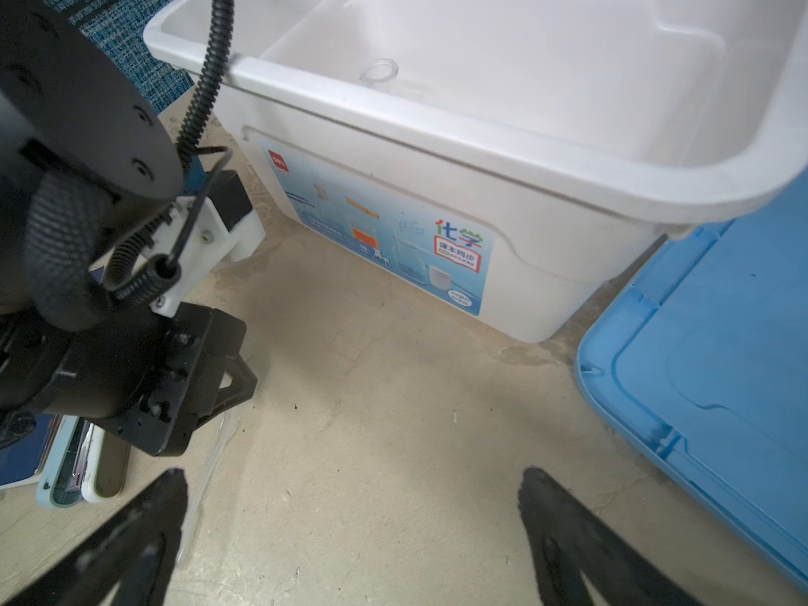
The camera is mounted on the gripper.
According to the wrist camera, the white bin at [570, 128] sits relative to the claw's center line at 7.7 cm up.
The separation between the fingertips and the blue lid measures 26.6 cm.
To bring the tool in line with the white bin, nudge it right.
